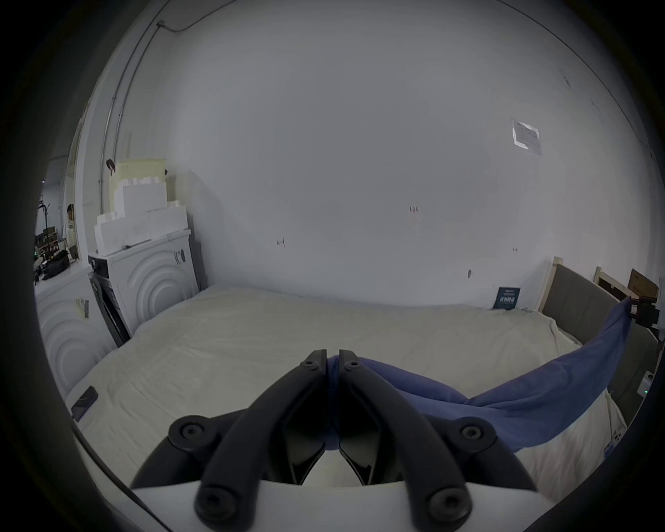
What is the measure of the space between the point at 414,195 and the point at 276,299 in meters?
0.81

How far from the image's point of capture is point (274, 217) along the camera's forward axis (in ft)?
3.15

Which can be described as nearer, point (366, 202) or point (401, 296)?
point (366, 202)

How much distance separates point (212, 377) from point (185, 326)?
0.34 meters

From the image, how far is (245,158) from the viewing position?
2.898 ft

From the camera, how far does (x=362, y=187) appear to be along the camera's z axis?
0.83m

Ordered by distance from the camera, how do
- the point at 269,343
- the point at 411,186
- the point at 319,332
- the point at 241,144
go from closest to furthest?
1. the point at 269,343
2. the point at 319,332
3. the point at 411,186
4. the point at 241,144

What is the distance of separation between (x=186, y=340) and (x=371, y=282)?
0.86 m

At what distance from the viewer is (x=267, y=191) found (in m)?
0.92

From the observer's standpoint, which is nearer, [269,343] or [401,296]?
[269,343]

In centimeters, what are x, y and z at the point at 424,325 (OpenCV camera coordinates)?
(38.4, 24.4, 74.2)

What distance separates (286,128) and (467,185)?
902mm

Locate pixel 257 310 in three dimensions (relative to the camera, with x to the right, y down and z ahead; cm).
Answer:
(-34.1, 19.5, 82.7)

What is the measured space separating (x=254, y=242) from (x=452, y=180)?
1054 millimetres

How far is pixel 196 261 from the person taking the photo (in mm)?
1183

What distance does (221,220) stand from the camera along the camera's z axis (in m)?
1.03

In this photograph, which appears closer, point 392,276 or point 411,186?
point 411,186

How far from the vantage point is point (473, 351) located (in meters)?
0.55

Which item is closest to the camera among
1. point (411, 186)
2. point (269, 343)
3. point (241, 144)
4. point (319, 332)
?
point (269, 343)

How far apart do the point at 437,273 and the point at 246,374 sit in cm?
90.9

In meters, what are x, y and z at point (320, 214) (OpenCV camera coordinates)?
(-0.057, -0.249, 0.908)

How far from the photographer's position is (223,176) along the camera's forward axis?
94.0 centimetres

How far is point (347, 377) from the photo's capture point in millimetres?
81
